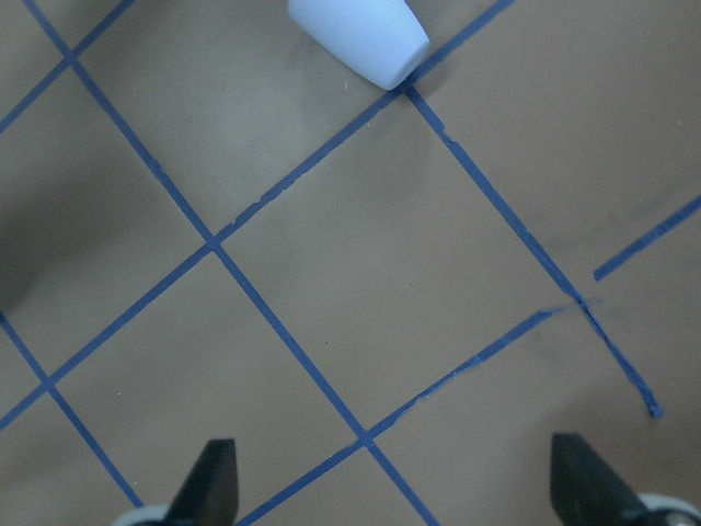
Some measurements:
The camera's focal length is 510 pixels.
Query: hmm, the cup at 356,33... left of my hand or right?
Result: left
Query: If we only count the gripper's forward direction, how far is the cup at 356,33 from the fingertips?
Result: roughly 26.7 cm
